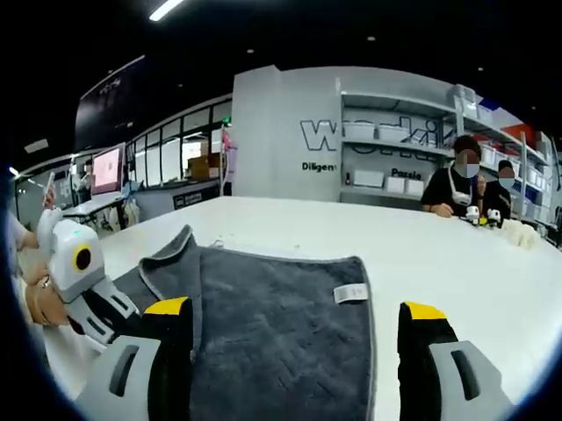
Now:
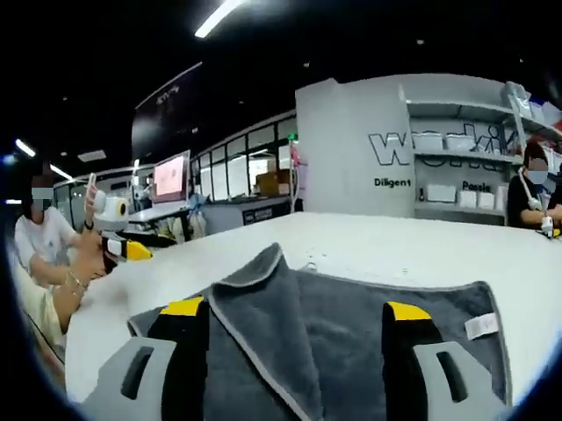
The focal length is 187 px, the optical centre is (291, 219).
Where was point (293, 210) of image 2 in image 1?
[222, 194]
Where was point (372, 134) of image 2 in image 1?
[304, 121]
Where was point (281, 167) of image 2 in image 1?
[213, 150]
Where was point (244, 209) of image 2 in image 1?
[175, 194]
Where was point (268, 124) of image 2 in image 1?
[204, 107]
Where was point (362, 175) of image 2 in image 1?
[290, 160]
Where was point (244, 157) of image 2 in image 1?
[178, 140]
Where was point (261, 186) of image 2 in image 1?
[192, 170]
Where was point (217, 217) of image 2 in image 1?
[149, 203]
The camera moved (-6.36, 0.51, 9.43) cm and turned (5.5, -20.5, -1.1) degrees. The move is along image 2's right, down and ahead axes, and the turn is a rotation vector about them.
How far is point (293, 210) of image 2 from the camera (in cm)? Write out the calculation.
In image 1: (222, 194)
Lens distortion: small
With the camera's turn undone = (222, 194) rotated by (-5.5, 20.5, 1.1) degrees = (292, 213)
Disparity in y = 213 - 210 = 3 px, too small to triangulate
Depth ~ 287.7 cm
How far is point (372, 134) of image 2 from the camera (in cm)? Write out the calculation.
In image 1: (304, 121)
Lens distortion: too large to triangulate
Depth ~ 224.6 cm
